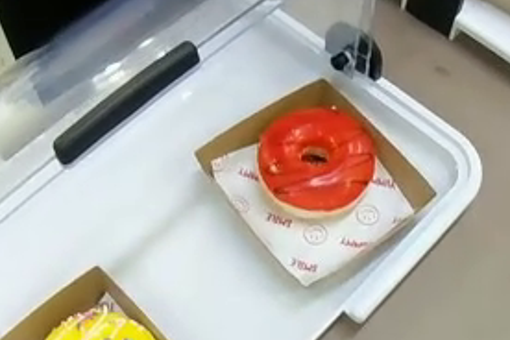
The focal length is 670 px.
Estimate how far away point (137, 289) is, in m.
0.481
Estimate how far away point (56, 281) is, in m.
0.479
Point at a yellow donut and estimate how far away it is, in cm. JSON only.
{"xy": [98, 337], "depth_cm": 42.8}
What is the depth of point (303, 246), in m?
0.501
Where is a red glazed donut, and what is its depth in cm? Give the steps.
Position in the image: (316, 152)
Endpoints: (259, 161), (374, 161)
Span in the image = 374 - 259 = 115 px
Physical span ≈ 8.8 cm
Distance from the camera = focal length · physical span / span in the image = 670 · 8.8 / 115 = 51.3 cm
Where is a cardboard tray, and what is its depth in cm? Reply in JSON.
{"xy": [82, 291], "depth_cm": 45.6}
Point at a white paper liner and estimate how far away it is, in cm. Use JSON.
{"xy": [313, 248], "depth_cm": 50.1}
